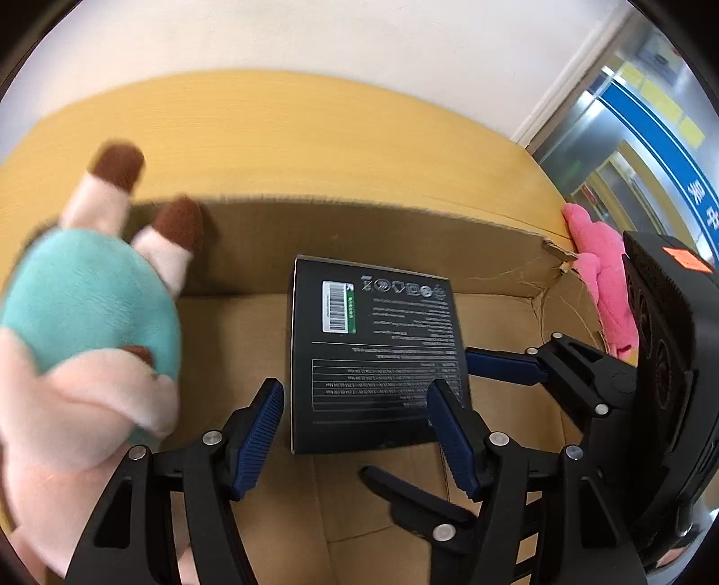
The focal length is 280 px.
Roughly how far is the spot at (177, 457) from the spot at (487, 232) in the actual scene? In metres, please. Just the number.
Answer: 0.220
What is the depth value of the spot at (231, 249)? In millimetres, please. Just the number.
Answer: 143
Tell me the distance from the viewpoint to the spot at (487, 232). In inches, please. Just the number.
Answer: 7.2
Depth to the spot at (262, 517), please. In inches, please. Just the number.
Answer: 4.9
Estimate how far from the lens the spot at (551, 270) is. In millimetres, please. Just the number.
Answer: 246
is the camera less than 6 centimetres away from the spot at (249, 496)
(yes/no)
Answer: no
